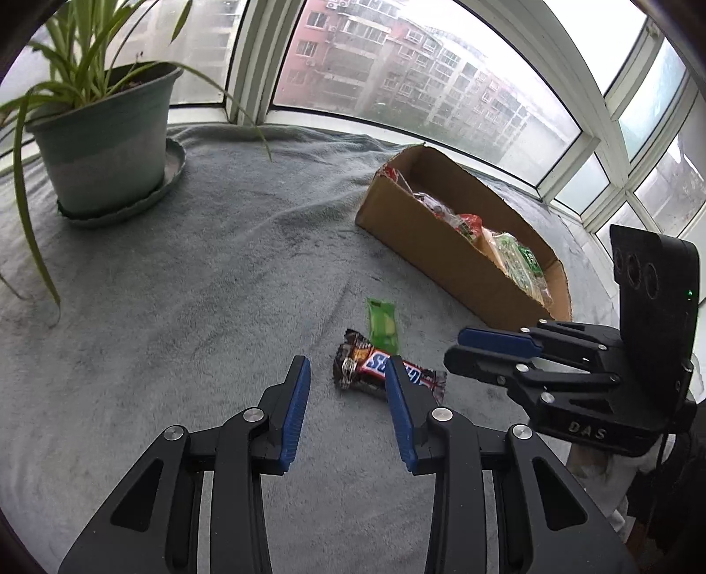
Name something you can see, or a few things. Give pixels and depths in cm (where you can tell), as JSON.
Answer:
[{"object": "small green packet", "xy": [382, 322], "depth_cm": 20.2}, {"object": "open cardboard box", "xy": [441, 260], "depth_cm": 23.2}, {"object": "potted plant", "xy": [106, 145]}]

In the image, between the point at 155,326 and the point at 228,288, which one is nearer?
the point at 155,326

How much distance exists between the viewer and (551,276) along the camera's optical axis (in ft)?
0.98

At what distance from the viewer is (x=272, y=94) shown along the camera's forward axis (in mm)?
295

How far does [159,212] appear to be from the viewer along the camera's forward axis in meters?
0.19

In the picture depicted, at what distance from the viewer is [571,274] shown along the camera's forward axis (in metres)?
0.46

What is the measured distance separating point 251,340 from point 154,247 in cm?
11.0

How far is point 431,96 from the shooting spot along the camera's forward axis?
1.213 feet

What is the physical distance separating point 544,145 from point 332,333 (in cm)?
78.8

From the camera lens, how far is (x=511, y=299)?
21.2cm

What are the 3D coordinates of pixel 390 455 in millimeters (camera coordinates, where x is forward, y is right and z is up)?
(151, 28, -104)

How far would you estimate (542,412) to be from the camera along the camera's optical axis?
3.35 inches

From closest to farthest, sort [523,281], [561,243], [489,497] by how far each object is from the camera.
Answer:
[489,497] < [523,281] < [561,243]

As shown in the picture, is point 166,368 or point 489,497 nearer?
point 166,368

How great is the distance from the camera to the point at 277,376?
15.7 cm

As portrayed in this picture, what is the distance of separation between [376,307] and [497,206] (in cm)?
24.8

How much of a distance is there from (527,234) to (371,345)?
29.4 cm

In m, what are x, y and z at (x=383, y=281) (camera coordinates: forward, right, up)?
(0.232, 0.031, 0.011)
